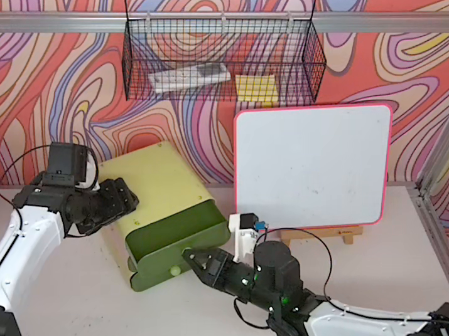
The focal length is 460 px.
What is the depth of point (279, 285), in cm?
69.3
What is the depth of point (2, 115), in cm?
108.7
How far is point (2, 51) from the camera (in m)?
0.97
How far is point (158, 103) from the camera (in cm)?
108.1
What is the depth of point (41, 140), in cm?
115.1
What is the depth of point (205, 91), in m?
1.07
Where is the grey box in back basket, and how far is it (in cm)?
(182, 78), 90.1 cm
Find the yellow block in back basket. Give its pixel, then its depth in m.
(268, 96), 0.847 m
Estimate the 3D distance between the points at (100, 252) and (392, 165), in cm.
79.9
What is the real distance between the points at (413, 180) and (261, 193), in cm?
50.6
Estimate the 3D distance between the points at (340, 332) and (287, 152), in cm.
49.0
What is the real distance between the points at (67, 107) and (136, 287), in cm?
45.6
